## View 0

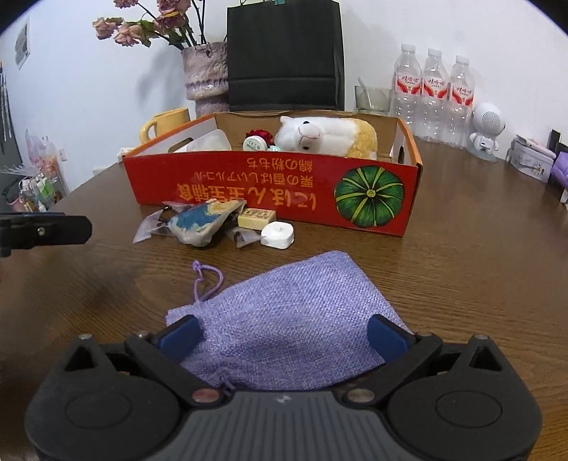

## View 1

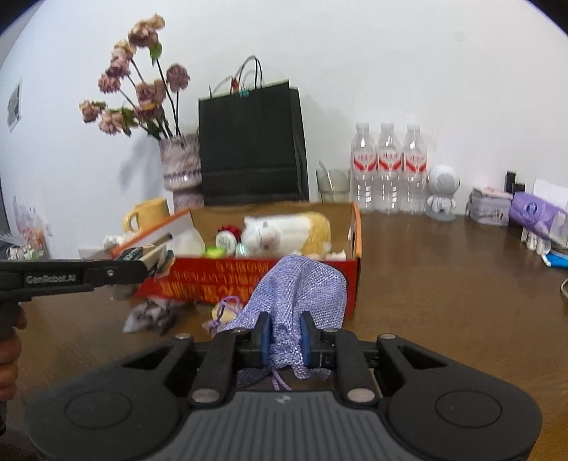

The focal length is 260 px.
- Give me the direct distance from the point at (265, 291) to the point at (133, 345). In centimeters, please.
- About 19.7 cm apart.
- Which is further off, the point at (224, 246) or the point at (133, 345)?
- The point at (224, 246), it's more distant.
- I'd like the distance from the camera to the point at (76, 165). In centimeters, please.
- Approximately 90.0 cm.
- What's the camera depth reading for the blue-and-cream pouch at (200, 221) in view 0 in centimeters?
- I'd estimate 22.1 cm.
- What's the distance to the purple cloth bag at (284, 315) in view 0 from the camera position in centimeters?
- Close to 15.9 cm.
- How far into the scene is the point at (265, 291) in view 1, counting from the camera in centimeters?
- I'd estimate 15.8 cm.
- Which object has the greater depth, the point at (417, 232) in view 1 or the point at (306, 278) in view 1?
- That would be the point at (417, 232) in view 1.
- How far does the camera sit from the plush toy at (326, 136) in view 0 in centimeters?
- I'd say 25.3 cm.
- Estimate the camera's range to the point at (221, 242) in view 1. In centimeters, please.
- Estimated at 44.3 cm.
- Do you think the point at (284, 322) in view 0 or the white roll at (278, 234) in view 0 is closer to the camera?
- The point at (284, 322) in view 0 is closer.
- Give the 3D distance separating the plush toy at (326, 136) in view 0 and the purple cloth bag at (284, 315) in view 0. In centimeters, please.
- Roughly 19.0 cm in a straight line.
